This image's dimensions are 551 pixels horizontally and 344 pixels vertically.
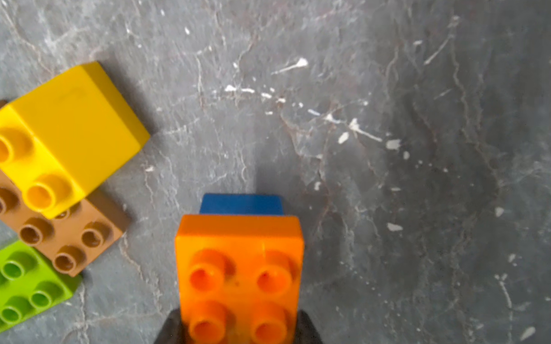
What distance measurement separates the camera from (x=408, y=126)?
0.400 ft

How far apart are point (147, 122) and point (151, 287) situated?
0.242 ft

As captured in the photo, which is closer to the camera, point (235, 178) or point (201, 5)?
point (201, 5)

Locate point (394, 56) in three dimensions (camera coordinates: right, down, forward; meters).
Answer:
(0.042, -0.039, 0.111)

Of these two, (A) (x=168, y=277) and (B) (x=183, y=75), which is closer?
(B) (x=183, y=75)

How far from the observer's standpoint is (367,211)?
0.444 feet

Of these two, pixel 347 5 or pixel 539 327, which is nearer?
pixel 347 5

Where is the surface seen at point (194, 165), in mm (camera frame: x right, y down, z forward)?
(-33, -3, 118)

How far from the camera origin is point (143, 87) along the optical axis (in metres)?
0.10

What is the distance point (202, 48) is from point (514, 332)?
19.8cm

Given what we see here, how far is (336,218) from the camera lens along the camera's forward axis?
135 millimetres

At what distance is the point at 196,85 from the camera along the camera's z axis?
0.11m

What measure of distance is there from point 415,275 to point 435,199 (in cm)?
3.7

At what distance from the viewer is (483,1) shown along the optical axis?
0.353ft

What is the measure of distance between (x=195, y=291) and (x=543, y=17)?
14.1 cm

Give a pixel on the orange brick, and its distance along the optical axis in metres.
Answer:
[238,255], 0.076 metres

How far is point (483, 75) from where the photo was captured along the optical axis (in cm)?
11.8

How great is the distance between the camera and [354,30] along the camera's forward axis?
106 mm
